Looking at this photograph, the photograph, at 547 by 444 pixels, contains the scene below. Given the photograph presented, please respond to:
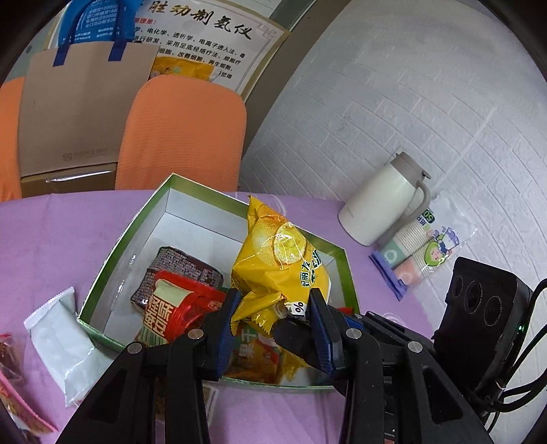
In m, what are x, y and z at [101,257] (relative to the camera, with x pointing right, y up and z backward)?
(-0.200, -0.020, -0.181)

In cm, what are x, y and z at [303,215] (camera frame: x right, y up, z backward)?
(6.3, 5.4, -46.1)

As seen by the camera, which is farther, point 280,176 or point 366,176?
point 280,176

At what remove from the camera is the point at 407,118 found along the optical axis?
44.3 cm

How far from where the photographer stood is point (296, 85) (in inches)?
28.64

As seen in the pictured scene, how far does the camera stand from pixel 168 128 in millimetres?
425

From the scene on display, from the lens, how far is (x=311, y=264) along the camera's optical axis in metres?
0.132

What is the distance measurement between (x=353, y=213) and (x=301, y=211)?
0.469ft

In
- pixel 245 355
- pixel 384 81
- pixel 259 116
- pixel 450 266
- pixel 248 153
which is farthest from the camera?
pixel 248 153

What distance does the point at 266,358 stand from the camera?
0.597ft

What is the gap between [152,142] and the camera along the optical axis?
416 millimetres

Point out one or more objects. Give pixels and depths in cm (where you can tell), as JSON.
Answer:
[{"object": "purple bench", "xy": [51, 239]}, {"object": "white jug", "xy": [382, 208], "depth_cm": 44.9}, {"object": "yellow bag", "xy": [279, 269], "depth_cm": 12.3}, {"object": "dark brown pack", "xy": [184, 269], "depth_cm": 20.3}, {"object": "white packet", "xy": [61, 337]}, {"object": "green box", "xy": [113, 256], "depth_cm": 13.8}]

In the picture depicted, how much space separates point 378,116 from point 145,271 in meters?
0.696

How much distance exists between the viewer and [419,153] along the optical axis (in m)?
0.441

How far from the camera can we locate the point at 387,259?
0.469 metres

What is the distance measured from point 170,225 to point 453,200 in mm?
603

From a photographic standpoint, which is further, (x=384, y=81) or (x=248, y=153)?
(x=248, y=153)

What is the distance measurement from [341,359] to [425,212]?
0.485 meters
